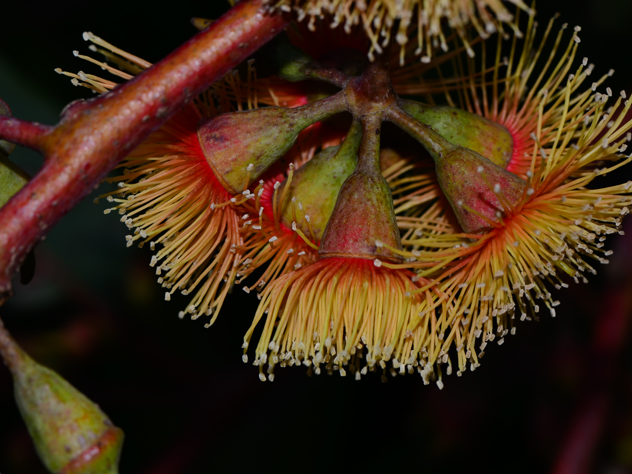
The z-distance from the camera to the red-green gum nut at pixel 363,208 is 11.4 cm.
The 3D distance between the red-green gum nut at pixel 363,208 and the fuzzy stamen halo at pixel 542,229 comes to 2.1 cm.
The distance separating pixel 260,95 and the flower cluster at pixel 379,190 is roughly 2.2 cm.
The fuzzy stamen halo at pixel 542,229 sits 11.6 cm from the camera.
